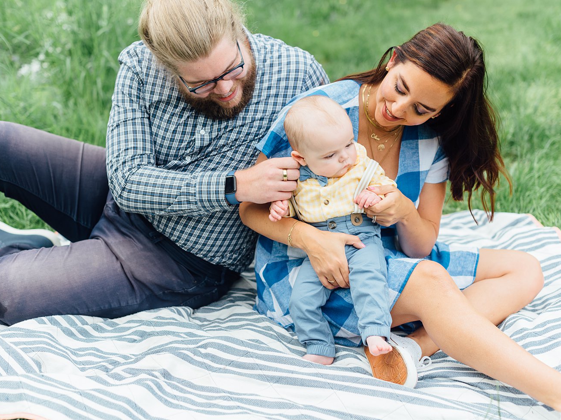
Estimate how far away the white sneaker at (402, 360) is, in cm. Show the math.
Edges: (364, 347), (425, 365)
Physical size parallel to the image plane ~ 25.0 cm
Apparent size = sqrt((425 - 364)**2 + (365 - 347)**2) = 64 px
Focal length ~ 550 px
Distance from the camera = focal length * physical size / apparent size = 550 * 25.0 / 64 = 214.8 cm
